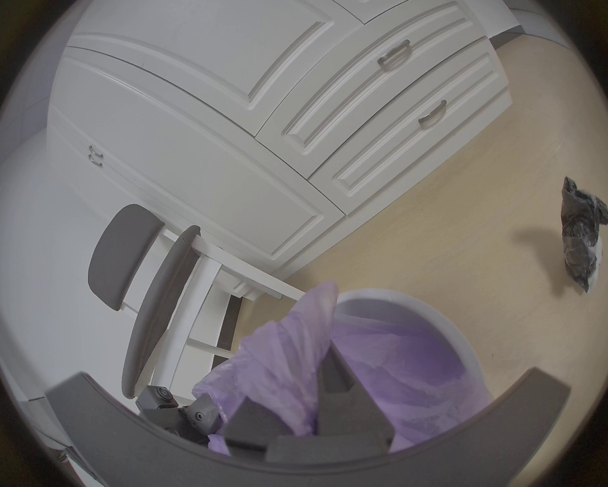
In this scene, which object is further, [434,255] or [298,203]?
[298,203]

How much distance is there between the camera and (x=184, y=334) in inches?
9.16

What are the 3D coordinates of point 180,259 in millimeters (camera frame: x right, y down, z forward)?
(-208, 25, 237)

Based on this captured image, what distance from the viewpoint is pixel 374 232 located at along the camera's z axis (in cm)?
51.2

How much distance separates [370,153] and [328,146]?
4.68 inches

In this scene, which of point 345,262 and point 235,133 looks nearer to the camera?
point 235,133

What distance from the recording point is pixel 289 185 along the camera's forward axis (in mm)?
466

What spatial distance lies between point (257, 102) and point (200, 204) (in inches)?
14.67

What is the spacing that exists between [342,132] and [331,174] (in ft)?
0.392

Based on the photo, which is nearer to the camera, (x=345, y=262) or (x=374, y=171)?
(x=374, y=171)

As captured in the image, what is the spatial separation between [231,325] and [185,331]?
2.915 ft

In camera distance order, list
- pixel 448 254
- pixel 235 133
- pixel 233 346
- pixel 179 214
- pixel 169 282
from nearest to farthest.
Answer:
pixel 169 282 < pixel 448 254 < pixel 235 133 < pixel 179 214 < pixel 233 346

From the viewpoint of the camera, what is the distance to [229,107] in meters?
0.313

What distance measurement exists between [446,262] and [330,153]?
384 mm

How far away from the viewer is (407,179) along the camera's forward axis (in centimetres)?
44.5

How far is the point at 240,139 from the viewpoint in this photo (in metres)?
0.371

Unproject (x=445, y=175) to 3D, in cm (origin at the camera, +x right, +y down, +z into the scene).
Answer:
(42.4, -20.7, 37.6)

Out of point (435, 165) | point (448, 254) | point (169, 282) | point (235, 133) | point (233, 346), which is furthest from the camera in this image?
point (233, 346)

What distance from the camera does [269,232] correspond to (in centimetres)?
59.3

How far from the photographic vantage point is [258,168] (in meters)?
0.430

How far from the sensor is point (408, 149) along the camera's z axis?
1.226ft

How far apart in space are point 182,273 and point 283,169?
0.357 m

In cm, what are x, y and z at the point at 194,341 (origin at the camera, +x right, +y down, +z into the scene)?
(-42.5, 37.7, 50.4)
